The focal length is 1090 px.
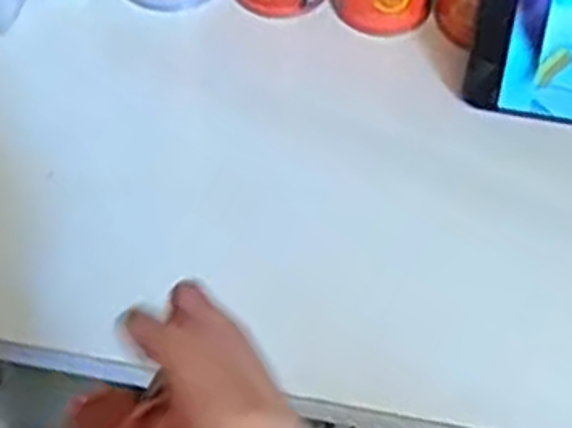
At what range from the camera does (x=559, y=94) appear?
0.55 meters

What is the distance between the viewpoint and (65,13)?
0.61 m

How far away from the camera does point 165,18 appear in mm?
634

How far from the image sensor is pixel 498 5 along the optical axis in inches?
21.07

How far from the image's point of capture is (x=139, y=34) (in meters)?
0.63

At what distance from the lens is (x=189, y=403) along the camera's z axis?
250mm

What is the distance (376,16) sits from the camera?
584 mm

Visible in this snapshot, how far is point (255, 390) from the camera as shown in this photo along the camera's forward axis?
252mm

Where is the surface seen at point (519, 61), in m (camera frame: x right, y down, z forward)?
(0.118, -0.077, 0.542)

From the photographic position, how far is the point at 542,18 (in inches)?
20.86
